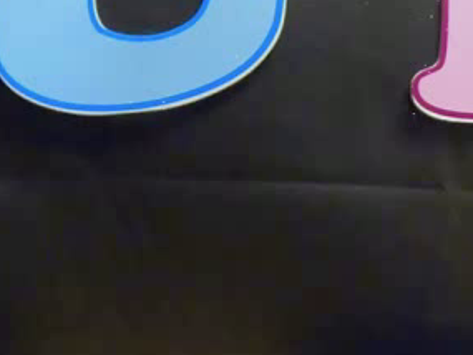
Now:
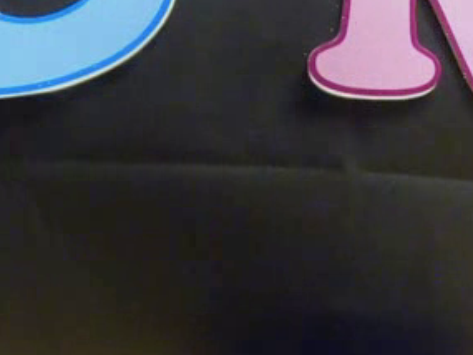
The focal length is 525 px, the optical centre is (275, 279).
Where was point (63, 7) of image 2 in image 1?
[173, 26]
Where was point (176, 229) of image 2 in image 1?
[284, 244]
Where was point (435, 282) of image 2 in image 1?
out of view
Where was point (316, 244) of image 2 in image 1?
[416, 259]
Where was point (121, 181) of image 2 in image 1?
[231, 198]
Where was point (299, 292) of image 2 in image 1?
[398, 305]
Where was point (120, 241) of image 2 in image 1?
[228, 255]
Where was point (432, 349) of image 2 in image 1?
out of view
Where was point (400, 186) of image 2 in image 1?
out of view
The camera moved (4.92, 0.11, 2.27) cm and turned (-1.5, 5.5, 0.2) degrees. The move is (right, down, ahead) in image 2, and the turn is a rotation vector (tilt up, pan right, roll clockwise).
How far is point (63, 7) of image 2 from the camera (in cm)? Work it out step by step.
Same point in image 1: (173, 26)
Lens distortion: too large to triangulate
Depth ≈ 35.7 cm
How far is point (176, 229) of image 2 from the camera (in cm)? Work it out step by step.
Same point in image 1: (284, 244)
Lens distortion: too large to triangulate
Depth ≈ 45.8 cm
